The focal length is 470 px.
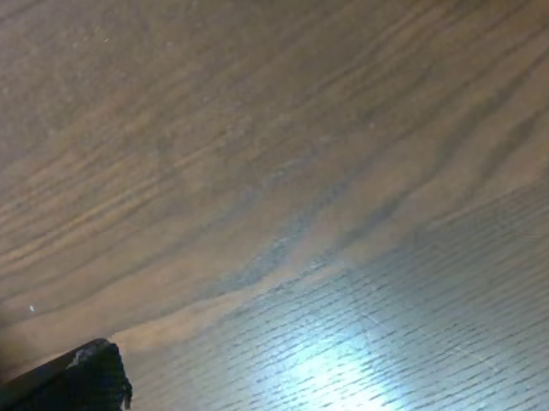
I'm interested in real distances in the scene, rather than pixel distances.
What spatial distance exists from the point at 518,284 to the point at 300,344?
12.1 centimetres

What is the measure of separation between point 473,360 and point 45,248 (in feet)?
0.805

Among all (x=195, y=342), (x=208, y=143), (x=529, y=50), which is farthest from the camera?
(x=195, y=342)

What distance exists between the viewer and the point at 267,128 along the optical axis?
0.793 feet

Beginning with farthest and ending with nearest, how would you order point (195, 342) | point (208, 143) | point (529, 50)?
1. point (195, 342)
2. point (208, 143)
3. point (529, 50)

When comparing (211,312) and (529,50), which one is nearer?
(529,50)

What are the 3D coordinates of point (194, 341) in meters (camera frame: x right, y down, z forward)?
(-0.044, 0.077, 0.270)

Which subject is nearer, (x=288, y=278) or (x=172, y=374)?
(x=288, y=278)

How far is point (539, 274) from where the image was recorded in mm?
223

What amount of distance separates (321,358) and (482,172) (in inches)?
5.21

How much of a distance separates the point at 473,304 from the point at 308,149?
11.9cm

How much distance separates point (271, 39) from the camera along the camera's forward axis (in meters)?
0.234

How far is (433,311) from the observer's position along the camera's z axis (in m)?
0.238

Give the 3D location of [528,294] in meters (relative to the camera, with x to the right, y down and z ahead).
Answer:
(0.132, 0.047, 0.226)

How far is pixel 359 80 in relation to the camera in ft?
0.748

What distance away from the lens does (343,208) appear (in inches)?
9.44

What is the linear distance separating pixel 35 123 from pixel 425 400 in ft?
0.853

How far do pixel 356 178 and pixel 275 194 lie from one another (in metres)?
0.043

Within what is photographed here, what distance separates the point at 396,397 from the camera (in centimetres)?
25.0

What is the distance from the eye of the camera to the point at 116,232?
26.9 centimetres

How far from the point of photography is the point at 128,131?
0.258 meters

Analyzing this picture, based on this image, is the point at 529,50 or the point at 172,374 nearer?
the point at 529,50

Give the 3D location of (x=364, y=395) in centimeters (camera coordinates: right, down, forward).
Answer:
(5.1, 10.7, 25.4)
